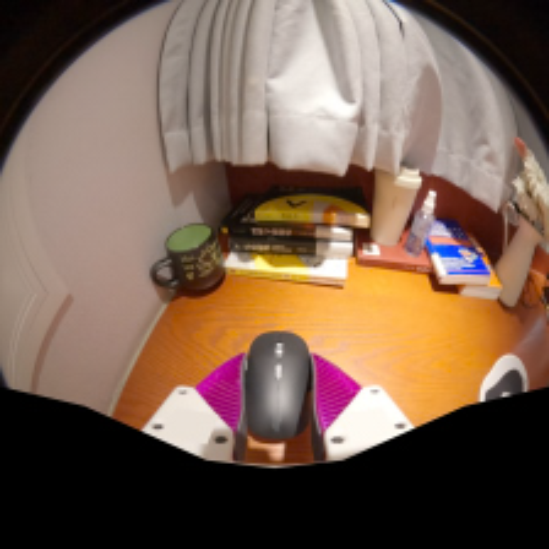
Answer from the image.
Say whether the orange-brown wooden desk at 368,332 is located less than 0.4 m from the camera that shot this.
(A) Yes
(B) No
(A) Yes
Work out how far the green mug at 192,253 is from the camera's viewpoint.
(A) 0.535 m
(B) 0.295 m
(B) 0.295 m
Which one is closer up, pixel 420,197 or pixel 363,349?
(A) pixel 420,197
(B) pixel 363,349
(B) pixel 363,349
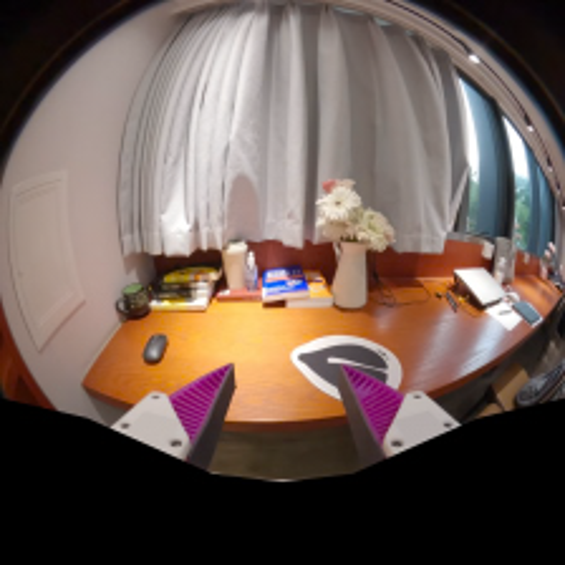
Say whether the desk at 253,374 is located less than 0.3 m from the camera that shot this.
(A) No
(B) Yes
(A) No
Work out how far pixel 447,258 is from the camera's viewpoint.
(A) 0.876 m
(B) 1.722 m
(A) 0.876 m
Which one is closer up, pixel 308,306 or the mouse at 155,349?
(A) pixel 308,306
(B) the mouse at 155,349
(B) the mouse at 155,349
